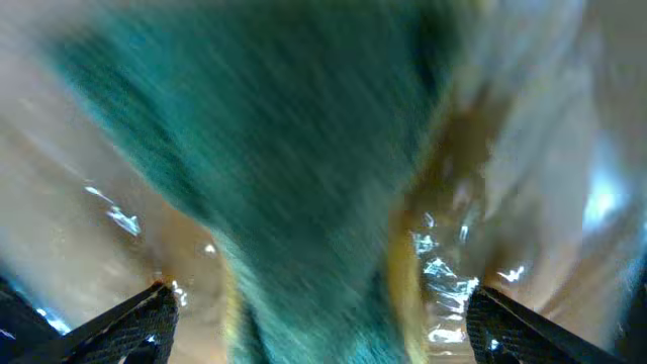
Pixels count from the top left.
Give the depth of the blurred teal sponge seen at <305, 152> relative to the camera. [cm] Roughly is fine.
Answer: 7 centimeters.
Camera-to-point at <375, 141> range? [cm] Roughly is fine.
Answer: 7 centimeters.
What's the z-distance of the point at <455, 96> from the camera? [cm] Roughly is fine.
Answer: 7 centimeters.
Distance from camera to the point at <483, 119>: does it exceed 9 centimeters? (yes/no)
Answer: No.
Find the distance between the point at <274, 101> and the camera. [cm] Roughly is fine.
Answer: 7 centimeters.
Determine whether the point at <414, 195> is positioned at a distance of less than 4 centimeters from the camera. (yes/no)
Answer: No.
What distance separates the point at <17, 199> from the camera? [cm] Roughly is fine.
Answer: 8 centimeters.
